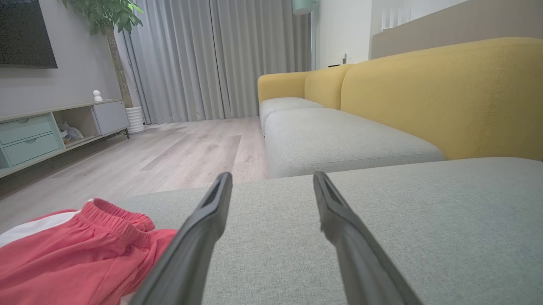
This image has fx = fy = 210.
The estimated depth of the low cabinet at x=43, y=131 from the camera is 1.50 meters.
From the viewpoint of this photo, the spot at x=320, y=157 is 0.66 meters away.
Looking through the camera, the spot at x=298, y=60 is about 3.39 meters away.
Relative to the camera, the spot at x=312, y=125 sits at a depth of 0.97 meters.
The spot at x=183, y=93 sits 3.41 meters from the camera.
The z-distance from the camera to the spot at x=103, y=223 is 0.20 meters.
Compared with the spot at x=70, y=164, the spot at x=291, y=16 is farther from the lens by 1.36 meters.
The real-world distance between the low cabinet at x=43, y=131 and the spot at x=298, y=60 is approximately 3.23 meters.
